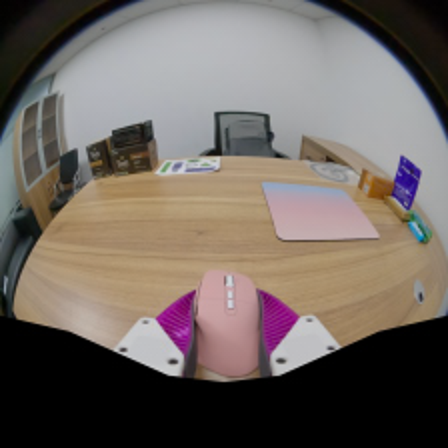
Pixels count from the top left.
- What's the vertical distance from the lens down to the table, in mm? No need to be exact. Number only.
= 195
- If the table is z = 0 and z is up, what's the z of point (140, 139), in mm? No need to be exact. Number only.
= 115
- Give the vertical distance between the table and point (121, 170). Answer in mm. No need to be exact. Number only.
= 21
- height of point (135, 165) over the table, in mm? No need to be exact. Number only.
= 31
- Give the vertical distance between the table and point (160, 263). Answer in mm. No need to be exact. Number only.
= 0
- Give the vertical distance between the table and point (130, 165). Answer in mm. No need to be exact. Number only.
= 34
